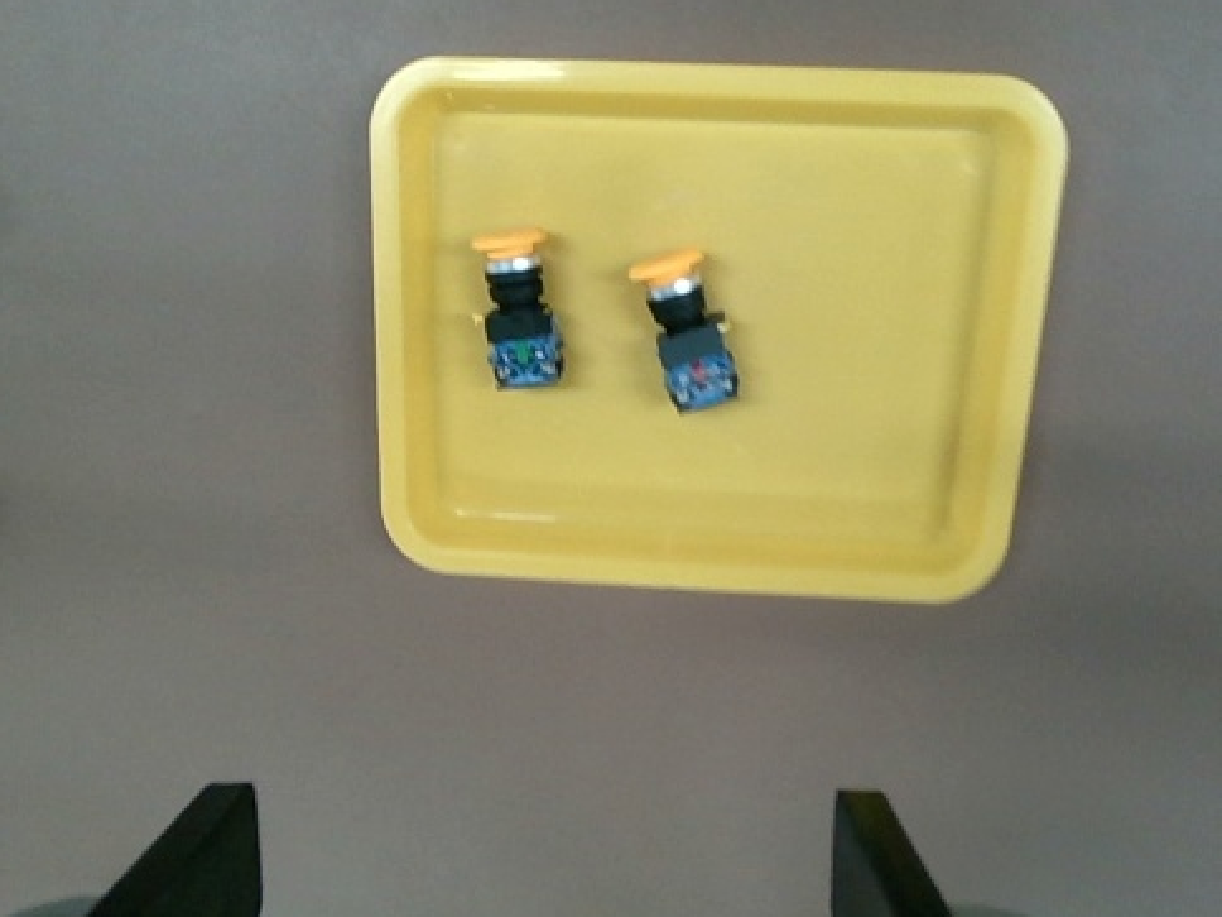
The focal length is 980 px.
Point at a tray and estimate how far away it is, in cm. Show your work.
Position in the image: (892, 354)
Endpoints: (375, 318), (1039, 341)
Apparent span = sqrt((1039 - 375)^2 + (341 - 318)^2) = 664 px
Physical span: about 33.1 cm
Depth = focal length * physical span / apparent span = 980 * 33.1 / 664 = 48.9 cm
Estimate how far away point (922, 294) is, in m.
0.505
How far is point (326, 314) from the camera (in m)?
0.530
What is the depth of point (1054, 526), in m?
0.532
